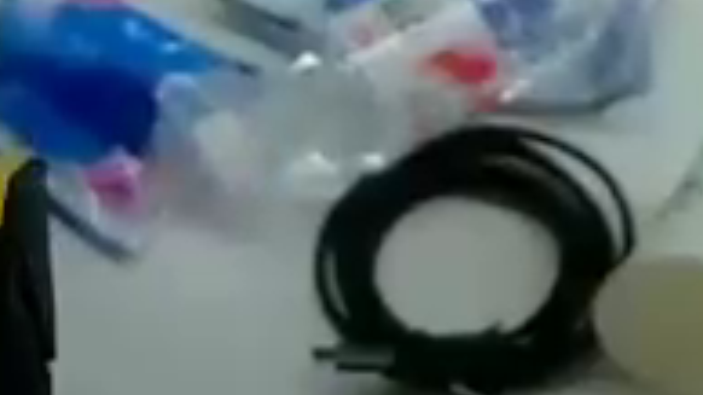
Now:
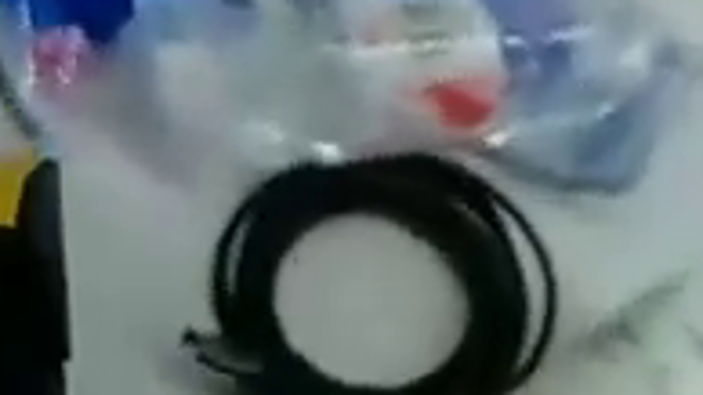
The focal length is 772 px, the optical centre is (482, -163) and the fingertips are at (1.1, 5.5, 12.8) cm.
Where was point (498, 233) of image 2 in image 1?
[547, 167]
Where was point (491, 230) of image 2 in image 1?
[539, 167]
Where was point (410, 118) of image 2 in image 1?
[427, 96]
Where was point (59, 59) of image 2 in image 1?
[117, 185]
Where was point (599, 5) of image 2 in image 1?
out of view
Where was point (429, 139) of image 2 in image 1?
[452, 113]
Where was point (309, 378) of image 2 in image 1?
[438, 346]
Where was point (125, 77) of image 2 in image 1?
[175, 171]
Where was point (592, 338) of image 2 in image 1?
[667, 204]
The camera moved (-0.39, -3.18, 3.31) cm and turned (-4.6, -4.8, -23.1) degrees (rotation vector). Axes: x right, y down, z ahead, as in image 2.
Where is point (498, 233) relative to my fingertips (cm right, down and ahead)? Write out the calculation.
Same point in image 1: (547, 167)
Lens distortion: too large to triangulate
Depth by eye ~ 24.5 cm
Right of the camera ~ 0.5 cm
Down from the camera ~ 13.9 cm
From the fingertips = (right, down, depth) - fingertips = (0.5, 13.9, 24.5) - (1.1, 5.5, 12.8) = (-0.6, 8.4, 11.7) cm
Would the fingertips close on that exact spot? no
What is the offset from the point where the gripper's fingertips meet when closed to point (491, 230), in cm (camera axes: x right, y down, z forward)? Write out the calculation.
Same point in image 1: (539, 167)
Lens distortion: too large to triangulate
Depth by eye ~ 24.5 cm
Right of the camera ~ 0.3 cm
Down from the camera ~ 13.7 cm
From the fingertips = (right, down, depth) - fingertips = (0.3, 13.7, 24.5) - (1.1, 5.5, 12.8) = (-0.8, 8.2, 11.7) cm
Would the fingertips close on that exact spot? no
